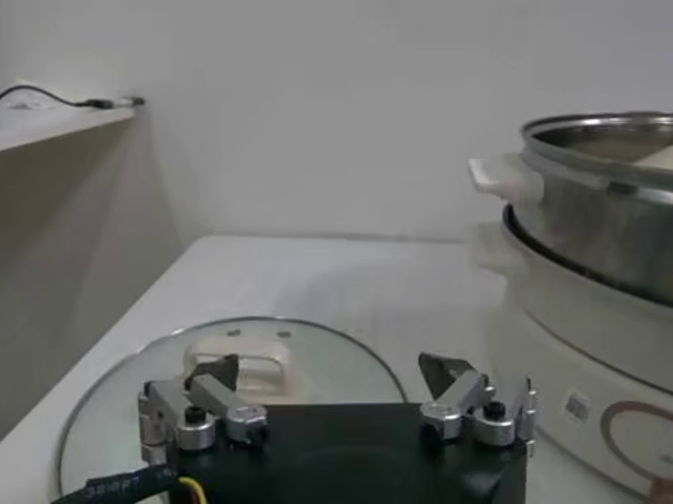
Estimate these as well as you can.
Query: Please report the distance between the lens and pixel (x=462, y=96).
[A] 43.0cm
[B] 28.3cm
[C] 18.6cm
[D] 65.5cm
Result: D
